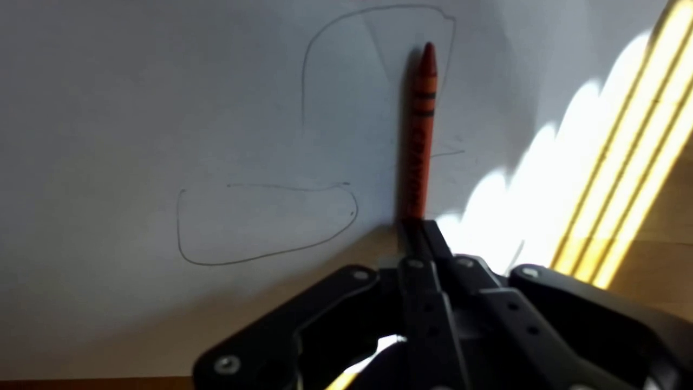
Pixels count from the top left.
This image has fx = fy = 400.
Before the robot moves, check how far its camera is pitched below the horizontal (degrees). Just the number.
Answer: 62
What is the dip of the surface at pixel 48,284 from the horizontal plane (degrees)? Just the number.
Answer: 1
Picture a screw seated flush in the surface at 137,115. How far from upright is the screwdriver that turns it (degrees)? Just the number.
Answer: 0
